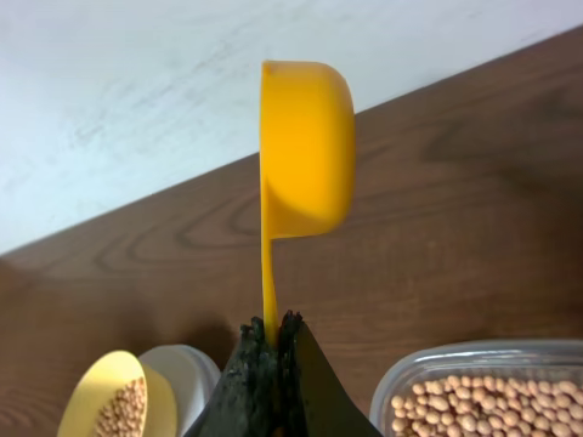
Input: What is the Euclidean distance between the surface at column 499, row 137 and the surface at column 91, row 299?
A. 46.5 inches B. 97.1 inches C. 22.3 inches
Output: C
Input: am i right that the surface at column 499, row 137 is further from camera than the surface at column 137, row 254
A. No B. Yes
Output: A
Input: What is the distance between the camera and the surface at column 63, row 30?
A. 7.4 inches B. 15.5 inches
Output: B
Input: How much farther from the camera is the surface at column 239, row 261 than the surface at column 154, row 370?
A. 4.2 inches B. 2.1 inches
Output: A
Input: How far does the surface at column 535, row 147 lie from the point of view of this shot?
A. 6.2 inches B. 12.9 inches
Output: B
